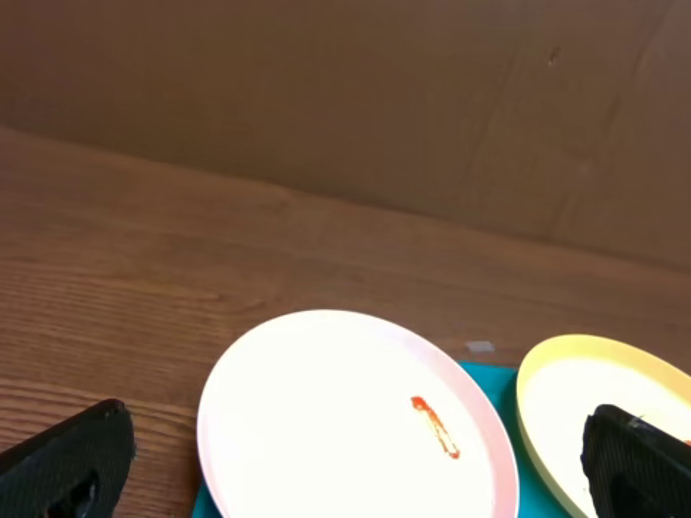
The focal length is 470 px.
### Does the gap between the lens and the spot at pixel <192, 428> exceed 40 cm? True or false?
False

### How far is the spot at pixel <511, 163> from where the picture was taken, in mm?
I'd say 587 mm.

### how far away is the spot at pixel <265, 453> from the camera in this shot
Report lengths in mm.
Roughly 253 mm.

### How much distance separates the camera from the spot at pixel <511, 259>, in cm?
Close to 57.1 cm.

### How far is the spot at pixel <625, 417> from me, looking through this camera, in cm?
Maybe 8.3 cm.

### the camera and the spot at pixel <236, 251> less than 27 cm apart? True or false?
False

